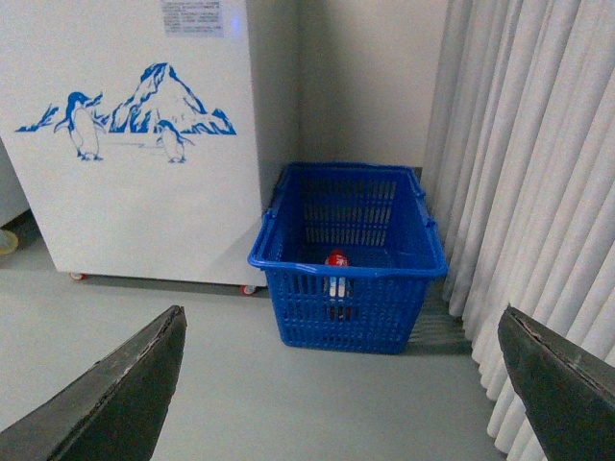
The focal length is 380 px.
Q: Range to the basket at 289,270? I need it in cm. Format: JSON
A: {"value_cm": 67.0}
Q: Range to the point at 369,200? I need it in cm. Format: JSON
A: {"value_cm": 102.8}
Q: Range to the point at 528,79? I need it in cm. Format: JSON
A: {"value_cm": 53.1}
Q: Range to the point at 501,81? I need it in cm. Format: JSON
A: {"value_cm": 60.4}
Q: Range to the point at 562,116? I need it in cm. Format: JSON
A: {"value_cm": 46.0}
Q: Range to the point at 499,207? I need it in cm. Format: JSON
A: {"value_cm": 64.2}
